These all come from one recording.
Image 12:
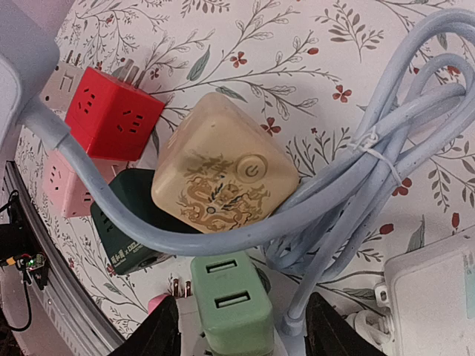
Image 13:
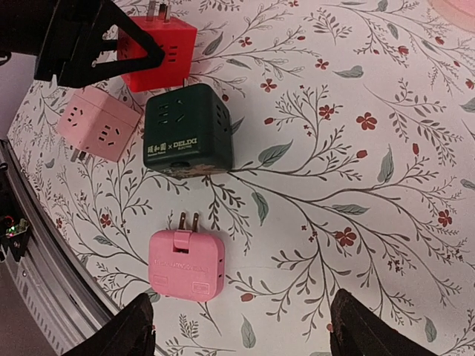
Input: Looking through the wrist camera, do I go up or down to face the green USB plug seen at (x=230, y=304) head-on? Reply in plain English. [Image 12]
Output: Move the hand up.
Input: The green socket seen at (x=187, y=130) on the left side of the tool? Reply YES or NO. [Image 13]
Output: YES.
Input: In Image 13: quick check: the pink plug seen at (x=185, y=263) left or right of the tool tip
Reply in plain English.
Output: Easy: left.
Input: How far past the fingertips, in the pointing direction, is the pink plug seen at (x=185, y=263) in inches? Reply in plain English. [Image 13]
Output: 3.3 inches.
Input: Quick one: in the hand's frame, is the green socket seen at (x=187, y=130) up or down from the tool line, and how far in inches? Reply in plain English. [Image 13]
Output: Target offset 1.8 inches up.
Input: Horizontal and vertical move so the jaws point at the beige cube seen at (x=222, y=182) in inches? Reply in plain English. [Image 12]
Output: Translate 0.3 inches to the left and 1.5 inches up.
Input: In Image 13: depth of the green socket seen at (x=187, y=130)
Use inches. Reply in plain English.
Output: It's 6.6 inches away.
